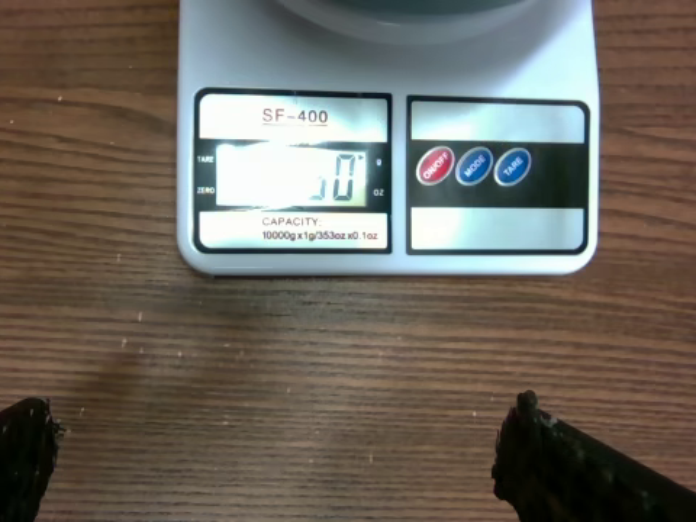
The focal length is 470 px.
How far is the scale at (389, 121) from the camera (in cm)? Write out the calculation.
Physical span ≈ 15.0 cm
Edges: (179, 137), (598, 137)
Span in the image = 598 − 179 = 419 px
Distance = focal length × physical span ÷ span in the image = 470 × 15.0 ÷ 419 = 16.8 cm
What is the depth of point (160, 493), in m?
0.16
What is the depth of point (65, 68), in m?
0.18
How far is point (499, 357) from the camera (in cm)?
17.8
